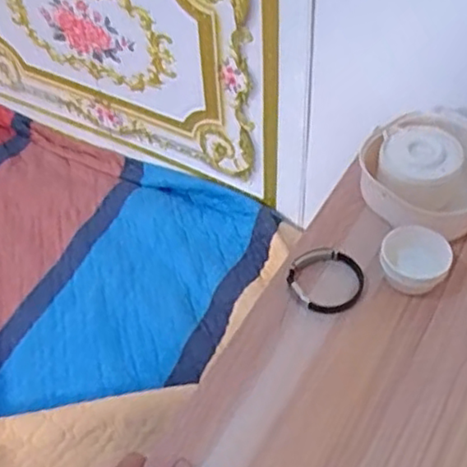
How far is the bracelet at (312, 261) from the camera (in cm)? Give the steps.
Opposite edges: (286, 281), (365, 281)
True size: about 7.3 cm
Size in the image = 365 - 286 = 79 px
Focal length: about 650 px
Depth = focal length * true size / size in the image = 650 * 7.3 / 79 = 60.1 cm
